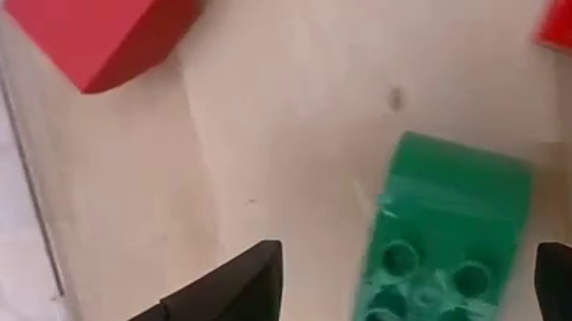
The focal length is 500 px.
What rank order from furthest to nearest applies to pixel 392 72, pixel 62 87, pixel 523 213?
1. pixel 62 87
2. pixel 392 72
3. pixel 523 213

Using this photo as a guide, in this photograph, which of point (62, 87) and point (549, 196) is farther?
point (62, 87)

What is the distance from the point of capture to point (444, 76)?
0.12m

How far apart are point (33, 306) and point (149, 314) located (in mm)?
123

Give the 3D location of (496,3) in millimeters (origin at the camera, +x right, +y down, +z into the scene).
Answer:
(49, -37, 112)

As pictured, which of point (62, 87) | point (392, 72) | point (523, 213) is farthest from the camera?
point (62, 87)

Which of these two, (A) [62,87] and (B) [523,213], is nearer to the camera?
(B) [523,213]

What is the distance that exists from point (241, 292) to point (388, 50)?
73mm

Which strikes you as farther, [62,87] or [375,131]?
[62,87]

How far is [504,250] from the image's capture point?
0.330ft

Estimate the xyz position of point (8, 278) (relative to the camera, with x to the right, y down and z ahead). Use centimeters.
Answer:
(-8.8, 3.8, 17.7)

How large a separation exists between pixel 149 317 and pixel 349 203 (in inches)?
2.82

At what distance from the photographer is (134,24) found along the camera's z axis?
0.12 meters

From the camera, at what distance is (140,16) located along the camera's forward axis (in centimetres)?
12.1

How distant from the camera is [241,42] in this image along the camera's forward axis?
13.6 cm

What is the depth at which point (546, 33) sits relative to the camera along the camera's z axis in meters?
0.10

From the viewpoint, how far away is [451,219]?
0.10 m

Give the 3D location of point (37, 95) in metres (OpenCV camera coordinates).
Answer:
(-0.072, -0.019, 0.163)

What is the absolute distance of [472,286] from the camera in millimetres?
104

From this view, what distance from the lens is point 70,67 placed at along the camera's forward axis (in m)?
0.13

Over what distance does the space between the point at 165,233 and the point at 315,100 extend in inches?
2.42

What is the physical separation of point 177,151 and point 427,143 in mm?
71

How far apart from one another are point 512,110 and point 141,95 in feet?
0.33
